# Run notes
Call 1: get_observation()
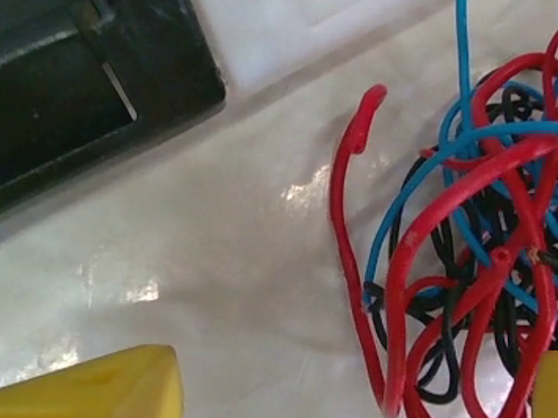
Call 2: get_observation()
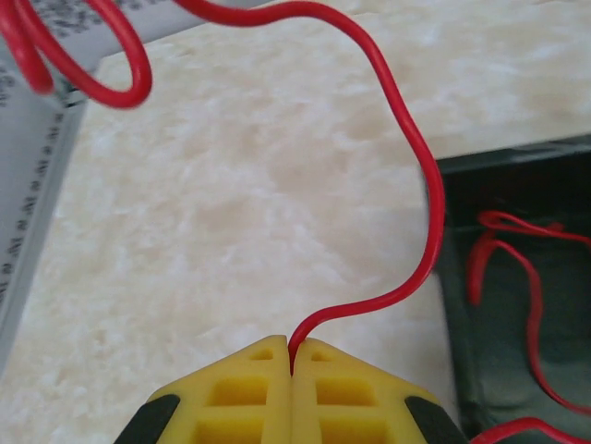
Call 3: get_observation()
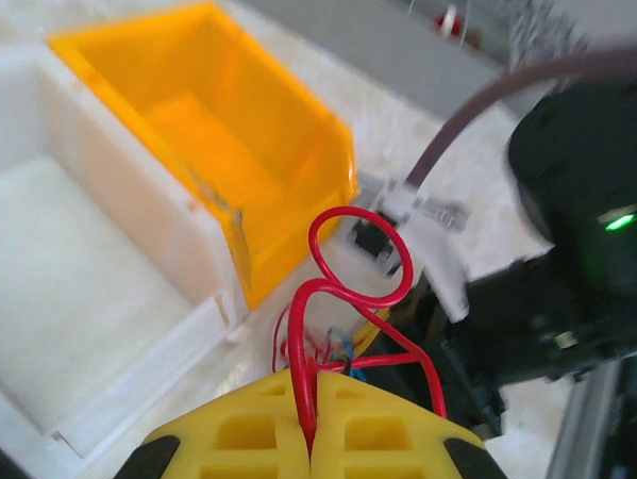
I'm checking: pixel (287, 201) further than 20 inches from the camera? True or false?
false

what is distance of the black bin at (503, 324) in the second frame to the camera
It's about 8.5 inches away.

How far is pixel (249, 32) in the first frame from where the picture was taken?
3.9 inches.

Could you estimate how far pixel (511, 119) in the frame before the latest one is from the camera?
Depth: 10.4 inches.

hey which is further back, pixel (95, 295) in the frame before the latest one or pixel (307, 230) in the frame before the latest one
That would be pixel (95, 295) in the frame before the latest one.

